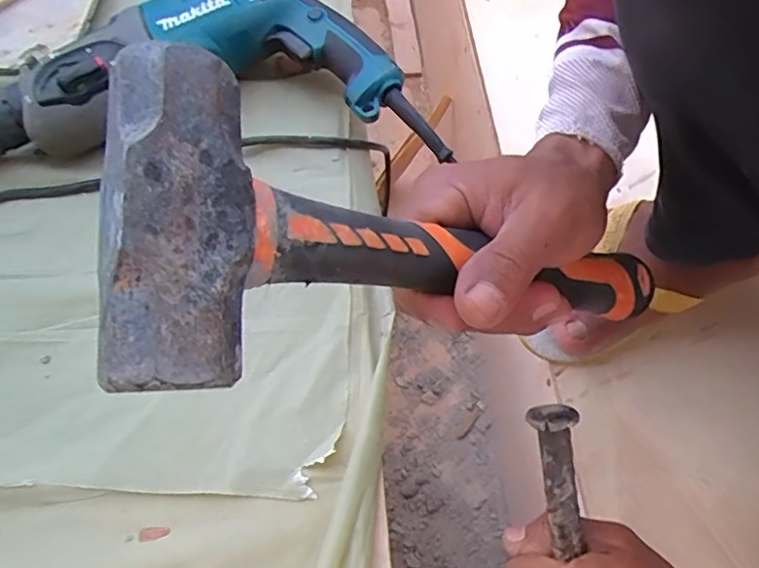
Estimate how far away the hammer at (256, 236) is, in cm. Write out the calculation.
Edges: (97, 273), (650, 273)
Physical size parallel to the image plane: about 22.6 cm
Size in the image = 650 - 97 = 553 px
Focal length: about 560 px
Distance from the camera = focal length * physical size / size in the image = 560 * 22.6 / 553 = 22.9 cm
